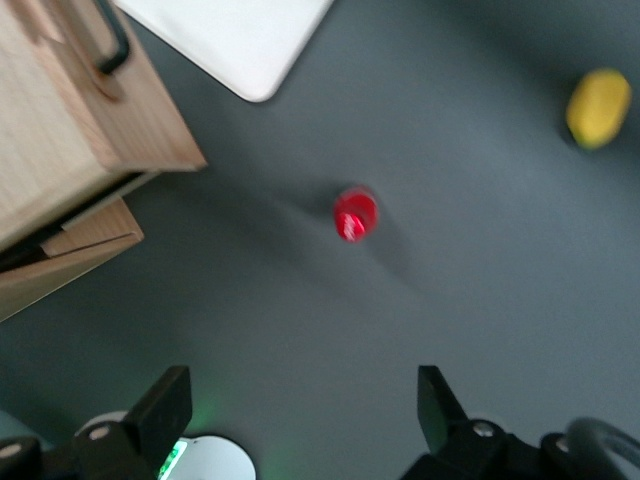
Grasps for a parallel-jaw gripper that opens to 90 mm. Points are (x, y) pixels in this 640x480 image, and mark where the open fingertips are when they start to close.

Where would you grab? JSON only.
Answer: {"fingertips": [[350, 191], [356, 248]]}

